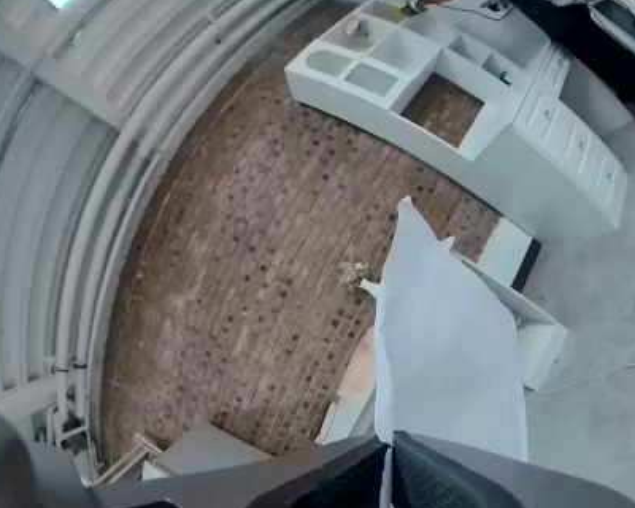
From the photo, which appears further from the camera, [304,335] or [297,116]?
[297,116]

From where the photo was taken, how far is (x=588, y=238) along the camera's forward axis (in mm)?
827

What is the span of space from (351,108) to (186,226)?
1272mm

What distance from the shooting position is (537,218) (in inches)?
43.13

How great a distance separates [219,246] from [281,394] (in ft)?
3.350

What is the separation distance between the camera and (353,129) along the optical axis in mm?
1615

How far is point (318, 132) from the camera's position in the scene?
1646 millimetres

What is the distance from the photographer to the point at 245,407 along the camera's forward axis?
143.4 cm

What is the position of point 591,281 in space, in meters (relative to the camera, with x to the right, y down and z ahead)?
(1.283, 0.041, 0.686)

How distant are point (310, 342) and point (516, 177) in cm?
150.1

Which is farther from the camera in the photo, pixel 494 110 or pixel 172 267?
pixel 172 267

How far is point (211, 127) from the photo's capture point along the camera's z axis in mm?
1786

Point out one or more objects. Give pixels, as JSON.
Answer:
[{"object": "sheet", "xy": [442, 343]}]

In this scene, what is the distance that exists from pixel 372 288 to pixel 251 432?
128.6cm

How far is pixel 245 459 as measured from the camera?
3.887 feet

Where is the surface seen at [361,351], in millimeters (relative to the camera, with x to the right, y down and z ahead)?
(223, 529, 1230)

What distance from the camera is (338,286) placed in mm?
1457

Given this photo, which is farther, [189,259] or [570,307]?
[189,259]
